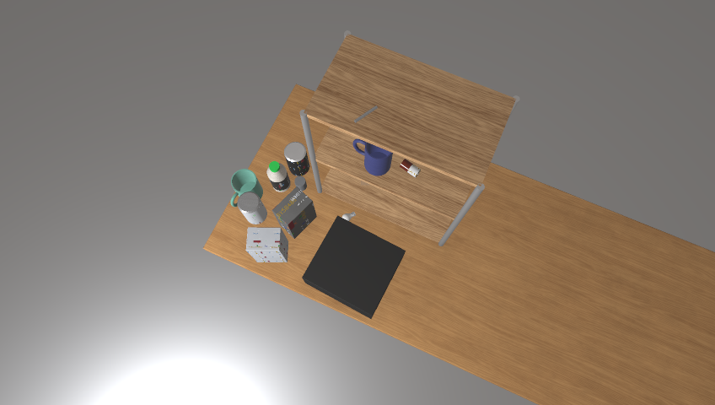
Q: distance between the bottle @ (278, 176) and the surface at (336, 261)? I need it in m.
0.30 m
In terms of depth, which comes first from the camera: the battery @ (410, 168) or the mug @ (244, 184)?
The battery
How far away from the viewer does the surface at (336, 261) sit? I need it in m.
1.35 m
What's the z-distance of the bottle @ (278, 176) from the camera? I need it in m.
1.42 m
Which one is farther, camera-wise: the surface at (382, 194) or the surface at (345, 148)?
The surface at (382, 194)
For this image, determine the depth of the surface at (183, 301). I need it in m.
2.03 m
Compare the depth of the surface at (126, 41) and the surface at (411, 292). Which is farther?
The surface at (126, 41)
